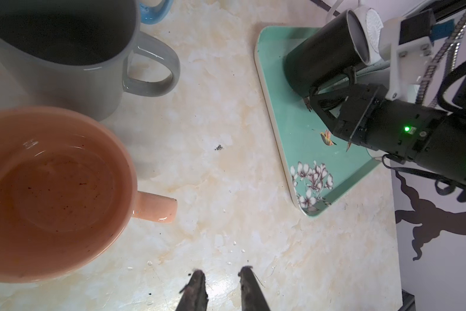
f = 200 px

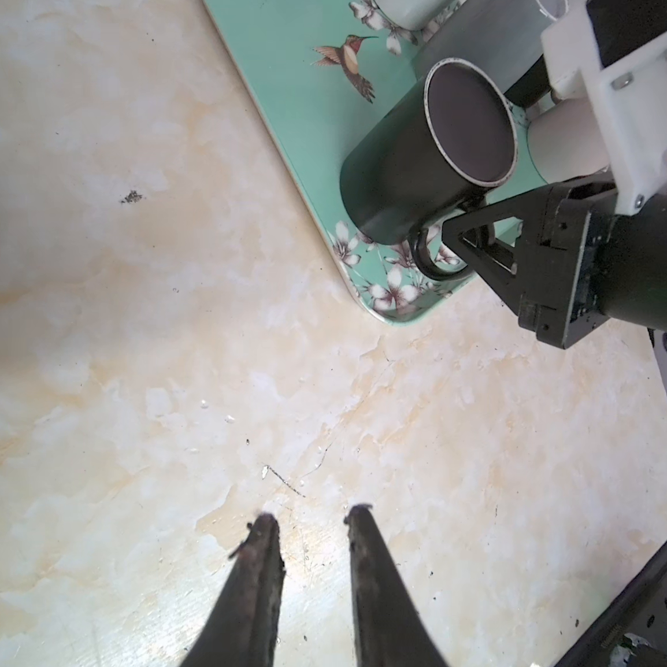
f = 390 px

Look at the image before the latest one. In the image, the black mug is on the right.
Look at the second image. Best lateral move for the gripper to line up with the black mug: right.
